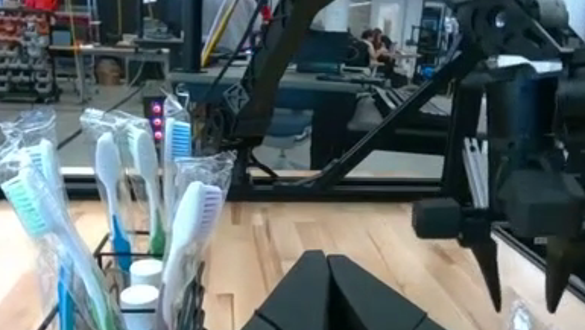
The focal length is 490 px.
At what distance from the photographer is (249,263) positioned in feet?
1.780

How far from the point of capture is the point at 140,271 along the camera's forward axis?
30.5cm

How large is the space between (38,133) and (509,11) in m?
0.347

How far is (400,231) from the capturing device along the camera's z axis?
0.650m

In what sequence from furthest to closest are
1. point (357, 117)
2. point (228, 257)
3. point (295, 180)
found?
point (357, 117), point (295, 180), point (228, 257)

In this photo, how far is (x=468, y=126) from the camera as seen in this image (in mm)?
763

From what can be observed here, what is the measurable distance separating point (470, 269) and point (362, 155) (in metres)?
0.272

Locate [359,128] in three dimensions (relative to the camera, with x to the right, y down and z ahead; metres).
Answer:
(0.139, -0.075, 1.038)

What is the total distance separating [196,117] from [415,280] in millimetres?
413

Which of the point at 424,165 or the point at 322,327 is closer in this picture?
the point at 322,327

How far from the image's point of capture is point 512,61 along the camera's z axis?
411mm

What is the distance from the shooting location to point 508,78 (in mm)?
405

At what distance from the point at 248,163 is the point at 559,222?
45.9 cm

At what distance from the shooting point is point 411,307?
3.06 inches

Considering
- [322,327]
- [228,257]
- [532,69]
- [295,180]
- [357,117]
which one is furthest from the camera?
[357,117]

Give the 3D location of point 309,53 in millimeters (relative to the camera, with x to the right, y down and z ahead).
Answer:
(41, -279, 1255)

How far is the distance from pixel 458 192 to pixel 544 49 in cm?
41.4

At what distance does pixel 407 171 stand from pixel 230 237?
0.402m

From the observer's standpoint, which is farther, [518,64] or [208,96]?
[208,96]

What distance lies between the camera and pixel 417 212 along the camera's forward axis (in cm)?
44.4

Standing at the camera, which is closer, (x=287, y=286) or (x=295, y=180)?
(x=287, y=286)

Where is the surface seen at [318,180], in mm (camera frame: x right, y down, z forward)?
(39, 24, 757)

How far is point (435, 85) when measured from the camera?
0.762 meters
